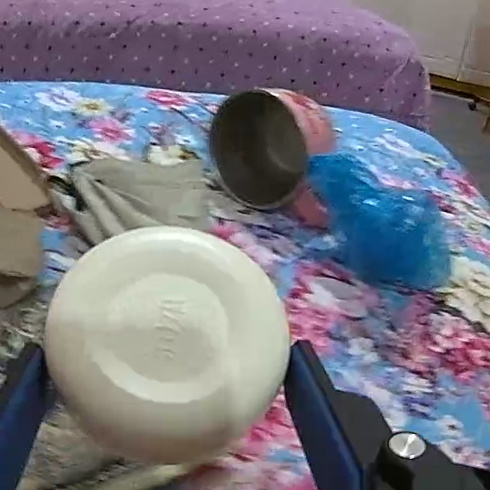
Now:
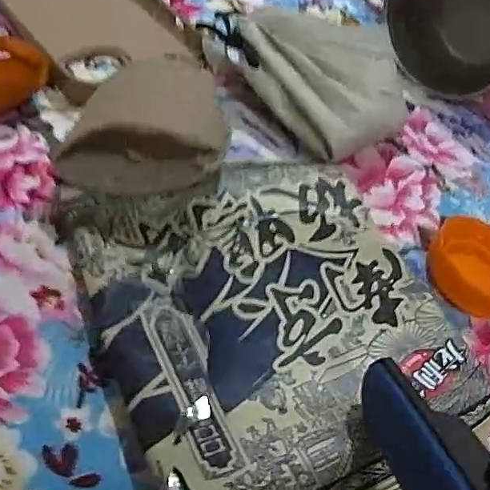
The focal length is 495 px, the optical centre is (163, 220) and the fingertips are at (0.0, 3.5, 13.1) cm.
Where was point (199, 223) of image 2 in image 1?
[23, 323]
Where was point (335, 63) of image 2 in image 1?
[145, 199]
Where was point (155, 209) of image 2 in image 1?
out of view
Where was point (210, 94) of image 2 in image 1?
[35, 240]
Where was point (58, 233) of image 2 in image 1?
out of view
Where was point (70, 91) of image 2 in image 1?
out of view
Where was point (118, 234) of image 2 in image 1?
out of view
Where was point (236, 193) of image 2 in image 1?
[50, 302]
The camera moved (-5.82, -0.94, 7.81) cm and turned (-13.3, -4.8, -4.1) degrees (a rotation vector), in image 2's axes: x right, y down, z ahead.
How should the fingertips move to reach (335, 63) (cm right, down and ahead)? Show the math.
In image 1: (145, 199)
Lens distortion: too large to triangulate
Estimated depth ≈ 19.8 cm
Right of the camera ≈ 7.5 cm
Down from the camera ≈ -6.8 cm
Offset = (right, down, depth) − fingertips = (7.5, -6.8, 19.8) − (0.0, 3.5, 13.1) = (7.5, -10.3, 6.7) cm
Between the fingers? no
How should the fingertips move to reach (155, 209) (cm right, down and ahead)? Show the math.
In image 1: out of view, so can't triangulate
Estimated depth ≈ 15.1 cm
Right of the camera = (x − centre x) × depth / focal length = (155 − 163) × 15.1 / 495 = -0.2 cm
Down from the camera = (y − centre y) × depth / focal length = (209 − 220) × 15.1 / 495 = -0.3 cm
Offset = (right, down, depth) − fingertips = (-0.2, -0.3, 15.1) − (0.0, 3.5, 13.1) = (-0.2, -3.8, 2.0) cm
Between the fingers? no
